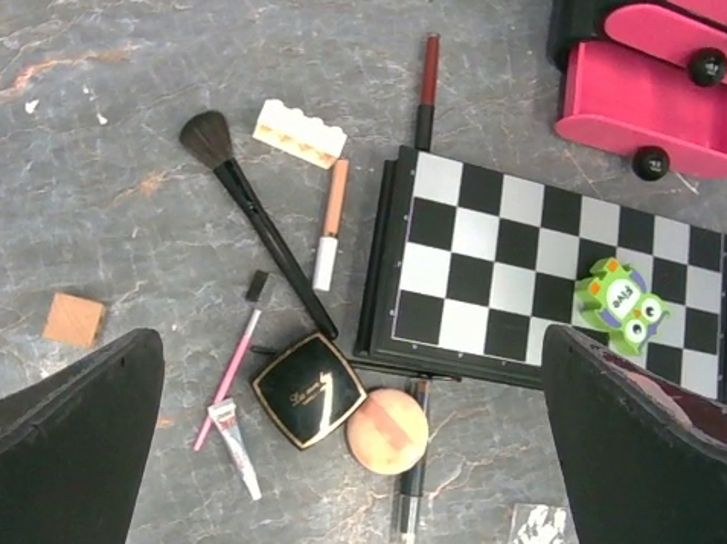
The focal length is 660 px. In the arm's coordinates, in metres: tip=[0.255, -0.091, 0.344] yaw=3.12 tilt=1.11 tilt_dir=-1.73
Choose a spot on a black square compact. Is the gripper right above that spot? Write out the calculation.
Black square compact: at (308, 389)
Going straight down, the gripper lands at: (223, 381)
Error right in the picture: about 0.057 m
Error up in the picture: about -0.006 m
Picture right, in the arm's axes = (cos(yaw), sin(yaw)) = (cos(3.12), sin(3.12)) = (-1.000, 0.022)
Picture up, in the arm's axes = (-sin(yaw), cos(yaw)) = (-0.022, -1.000)
Move = error right * picture right + error up * picture up = 0.057 * (-1.000, 0.022) + (-0.006) * (-0.022, -1.000) = (-0.057, 0.007) m
Goal = tip + move = (0.255, -0.091) + (-0.057, 0.007) = (0.198, -0.084) m
Length of the move = sqrt((-0.057)^2 + 0.007^2) = 0.057 m
Lined up (within 0.02 m)? 0.057 >= 0.02, so no
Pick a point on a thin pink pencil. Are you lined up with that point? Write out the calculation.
Thin pink pencil: at (246, 339)
Going straight down, the gripper lands at: (223, 381)
Error right in the picture: about 0.014 m
Error up in the picture: about 0.029 m
Picture right, in the arm's axes = (cos(yaw), sin(yaw)) = (cos(3.12), sin(3.12)) = (-1.000, 0.022)
Picture up, in the arm's axes = (-sin(yaw), cos(yaw)) = (-0.022, -1.000)
Move = error right * picture right + error up * picture up = 0.014 * (-1.000, 0.022) + 0.029 * (-0.022, -1.000) = (-0.015, -0.029) m
Goal = tip + move = (0.255, -0.091) + (-0.015, -0.029) = (0.240, -0.120) m
Length of the move = sqrt((-0.015)^2 + (-0.029)^2) = 0.033 m
Lined up (within 0.02 m)? 0.033 >= 0.02, so no
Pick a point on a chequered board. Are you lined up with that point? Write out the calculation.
Chequered board: at (488, 240)
Going straight down, the gripper lands at: (223, 381)
Error right in the picture: about 0.191 m
Error up in the picture: about 0.105 m
Picture right, in the arm's axes = (cos(yaw), sin(yaw)) = (cos(3.12), sin(3.12)) = (-1.000, 0.022)
Picture up, in the arm's axes = (-sin(yaw), cos(yaw)) = (-0.022, -1.000)
Move = error right * picture right + error up * picture up = 0.191 * (-1.000, 0.022) + 0.105 * (-0.022, -1.000) = (-0.193, -0.101) m
Goal = tip + move = (0.255, -0.091) + (-0.193, -0.101) = (0.062, -0.192) m
Length of the move = sqrt((-0.193)^2 + (-0.101)^2) = 0.218 m
Lined up (within 0.02 m)? 0.218 >= 0.02, so no
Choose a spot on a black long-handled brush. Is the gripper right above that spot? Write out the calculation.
Black long-handled brush: at (206, 133)
Going straight down, the gripper lands at: (223, 381)
Error right in the picture: about -0.020 m
Error up in the picture: about 0.175 m
Picture right, in the arm's axes = (cos(yaw), sin(yaw)) = (cos(3.12), sin(3.12)) = (-1.000, 0.022)
Picture up, in the arm's axes = (-sin(yaw), cos(yaw)) = (-0.022, -1.000)
Move = error right * picture right + error up * picture up = -0.020 * (-1.000, 0.022) + 0.175 * (-0.022, -1.000) = (0.016, -0.175) m
Goal = tip + move = (0.255, -0.091) + (0.016, -0.175) = (0.271, -0.266) m
Length of the move = sqrt(0.016^2 + (-0.175)^2) = 0.176 m
Lined up (within 0.02 m)? 0.176 >= 0.02, so no
